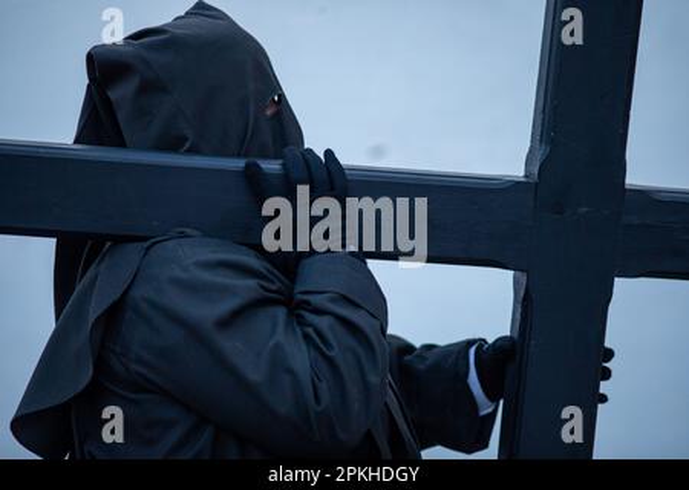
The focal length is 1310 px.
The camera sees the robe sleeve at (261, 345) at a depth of 141.5 cm.
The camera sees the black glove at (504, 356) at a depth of 164.3 cm.
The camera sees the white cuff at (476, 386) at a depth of 172.1 cm.
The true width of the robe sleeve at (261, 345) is 20.4 cm.
